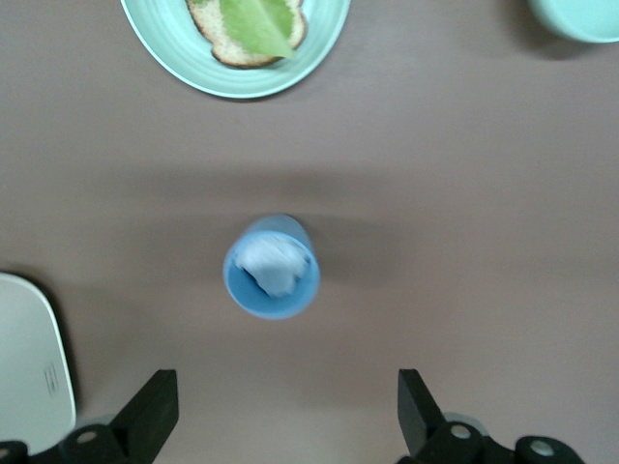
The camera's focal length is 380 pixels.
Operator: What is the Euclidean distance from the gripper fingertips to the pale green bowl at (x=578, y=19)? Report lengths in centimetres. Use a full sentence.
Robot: The separation between the fingertips and the pale green bowl at (x=578, y=19) measures 40.1 cm.
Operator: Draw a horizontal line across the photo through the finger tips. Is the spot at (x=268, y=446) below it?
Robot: Yes.
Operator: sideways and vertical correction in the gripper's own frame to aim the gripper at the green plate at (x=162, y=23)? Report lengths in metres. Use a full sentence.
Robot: In the gripper's own frame, pointing the fingers straight at the green plate at (x=162, y=23) calls for a shift of 0.125 m left and 0.238 m up.
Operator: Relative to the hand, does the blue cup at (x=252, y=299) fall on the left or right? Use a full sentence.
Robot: Relative to the end effector, the blue cup at (x=252, y=299) falls on the left.
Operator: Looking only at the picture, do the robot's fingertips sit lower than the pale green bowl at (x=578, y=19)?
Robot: Yes.
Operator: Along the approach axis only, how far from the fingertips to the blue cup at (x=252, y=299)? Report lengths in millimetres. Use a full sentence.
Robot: To be level with the blue cup at (x=252, y=299), the gripper must still advance 184 mm.
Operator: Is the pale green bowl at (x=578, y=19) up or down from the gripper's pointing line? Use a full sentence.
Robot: In the end effector's frame, pointing straight at the pale green bowl at (x=578, y=19) requires the gripper to move up.
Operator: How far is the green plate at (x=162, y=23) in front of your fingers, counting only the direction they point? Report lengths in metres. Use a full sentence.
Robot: The along-axis distance from the fingertips to the green plate at (x=162, y=23) works out to 0.191 m.
